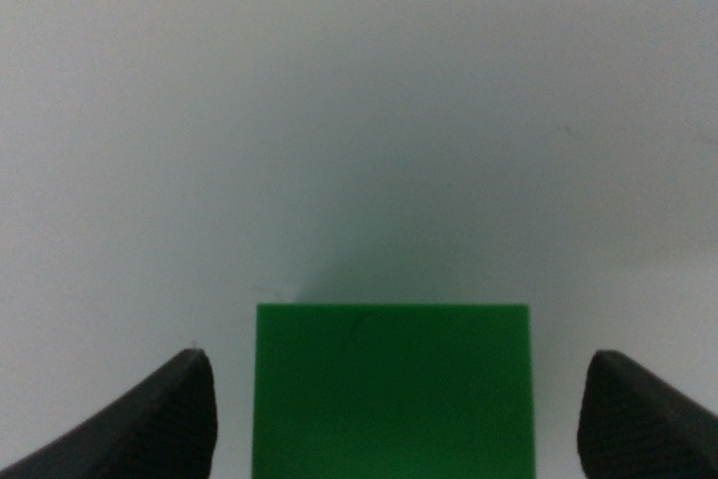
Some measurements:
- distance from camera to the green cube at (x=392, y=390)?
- Around 4 inches.
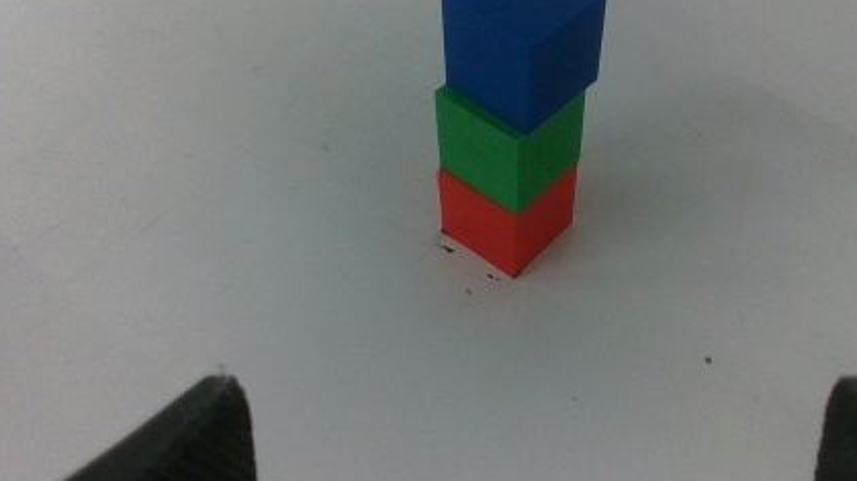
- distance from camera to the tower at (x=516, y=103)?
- Around 15 inches.
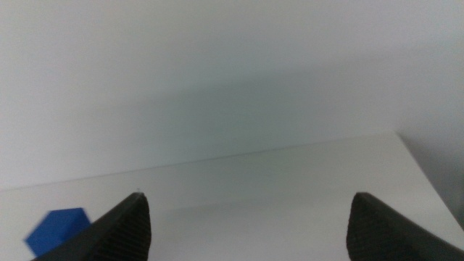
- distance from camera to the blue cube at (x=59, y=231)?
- Around 15 inches.
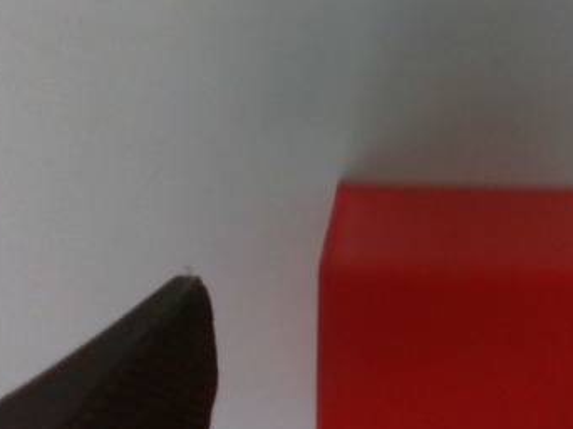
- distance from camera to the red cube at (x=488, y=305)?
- Around 4 inches.
